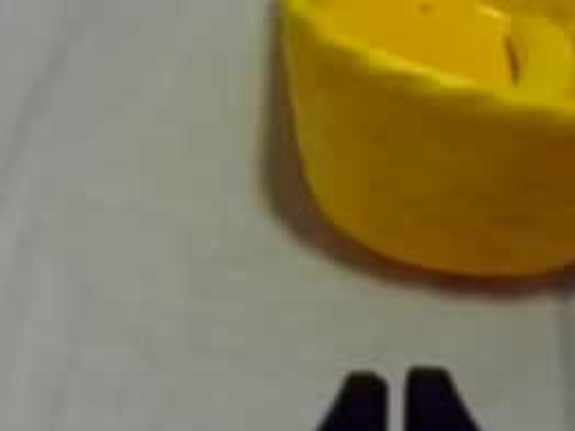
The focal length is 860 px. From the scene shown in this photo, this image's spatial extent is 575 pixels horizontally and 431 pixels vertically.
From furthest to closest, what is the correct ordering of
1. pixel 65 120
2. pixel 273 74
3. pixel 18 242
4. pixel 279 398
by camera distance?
pixel 273 74 → pixel 65 120 → pixel 18 242 → pixel 279 398

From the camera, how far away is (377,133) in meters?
0.27

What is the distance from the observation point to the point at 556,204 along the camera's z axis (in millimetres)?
280

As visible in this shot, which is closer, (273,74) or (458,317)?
(458,317)

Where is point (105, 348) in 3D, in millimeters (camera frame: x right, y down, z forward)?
(-64, 45, 292)

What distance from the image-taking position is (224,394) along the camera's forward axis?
286 millimetres

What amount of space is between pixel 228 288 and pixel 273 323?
0.86 inches

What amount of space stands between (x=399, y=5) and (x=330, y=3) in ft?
0.12

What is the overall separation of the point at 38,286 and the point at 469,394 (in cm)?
16.1

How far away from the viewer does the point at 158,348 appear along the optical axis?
0.966 ft

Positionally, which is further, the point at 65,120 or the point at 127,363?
the point at 65,120

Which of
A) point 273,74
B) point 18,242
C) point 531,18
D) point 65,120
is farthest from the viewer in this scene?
point 531,18

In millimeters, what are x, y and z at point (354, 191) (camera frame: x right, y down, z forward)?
(24, -8, 301)

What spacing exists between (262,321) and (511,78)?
192 millimetres

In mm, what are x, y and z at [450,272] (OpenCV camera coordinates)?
(63, 22, 331)

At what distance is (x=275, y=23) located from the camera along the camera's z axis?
16.61 inches

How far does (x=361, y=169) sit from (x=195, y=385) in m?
0.09

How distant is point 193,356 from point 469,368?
9.9 centimetres

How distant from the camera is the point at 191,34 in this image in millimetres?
408

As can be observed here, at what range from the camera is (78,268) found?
0.31m

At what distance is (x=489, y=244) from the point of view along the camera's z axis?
0.988 ft

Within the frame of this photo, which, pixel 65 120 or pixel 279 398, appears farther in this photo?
pixel 65 120

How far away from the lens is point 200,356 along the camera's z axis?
29.5 cm
